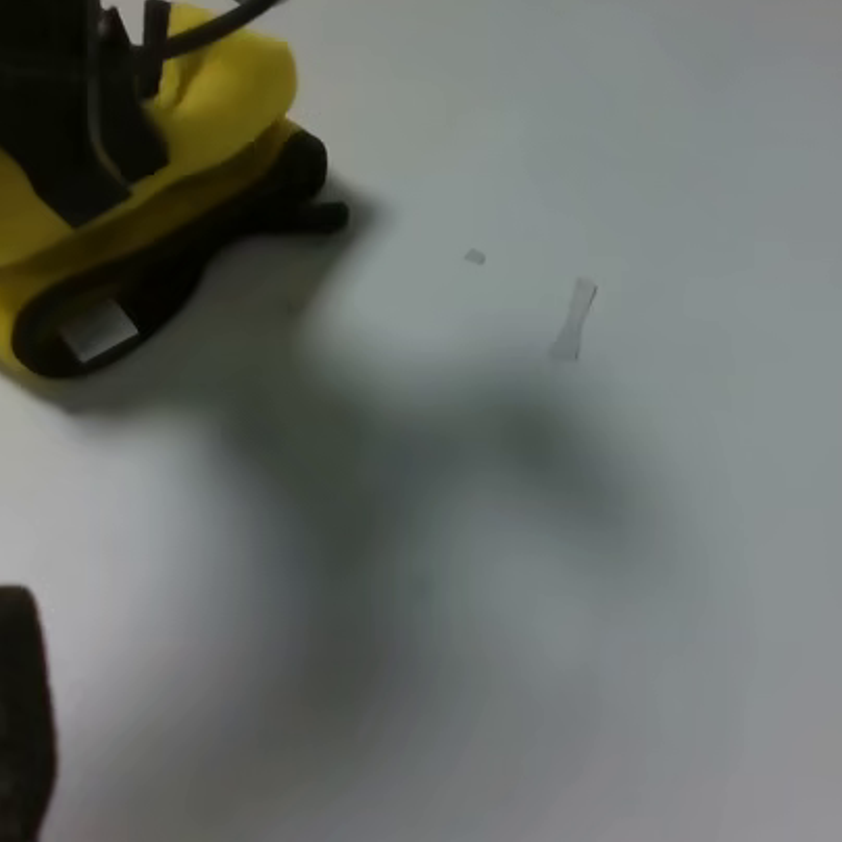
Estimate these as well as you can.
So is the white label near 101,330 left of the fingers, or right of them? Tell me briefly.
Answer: From the hand's current position, the white label near 101,330 is to the left.
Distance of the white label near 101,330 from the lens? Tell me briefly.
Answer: The distance between the lens and the white label near 101,330 is 18.1in.
